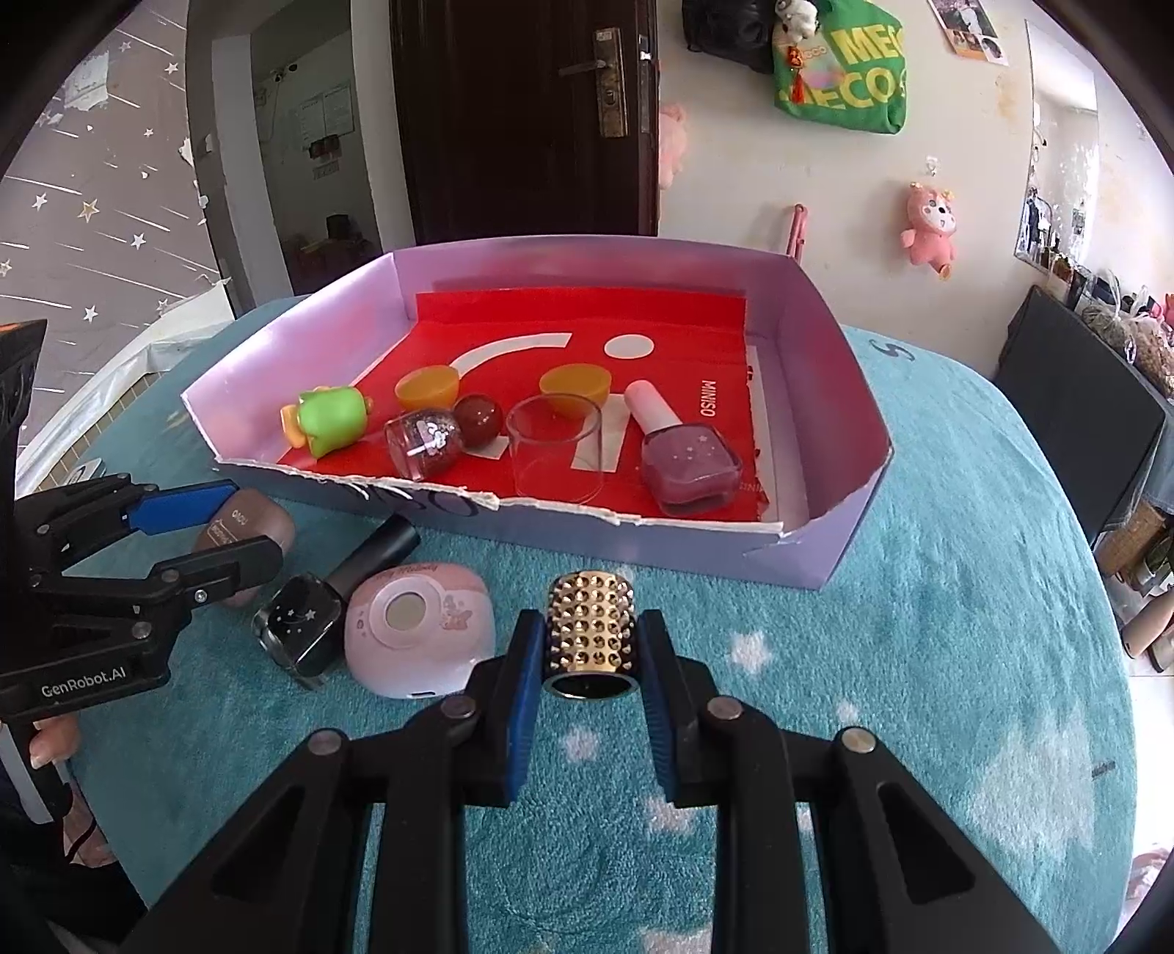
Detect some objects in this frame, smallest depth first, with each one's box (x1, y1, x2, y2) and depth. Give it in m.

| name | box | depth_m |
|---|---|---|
| pink white round device | [345, 564, 495, 698] | 0.122 |
| pink nail polish bottle | [624, 380, 742, 517] | 0.168 |
| purple cardboard box | [183, 236, 892, 589] | 0.170 |
| green toy | [281, 387, 373, 459] | 0.193 |
| orange plastic cup | [539, 363, 611, 418] | 0.222 |
| orange plastic cup | [395, 365, 459, 412] | 0.228 |
| pink plush toy | [658, 103, 688, 189] | 0.810 |

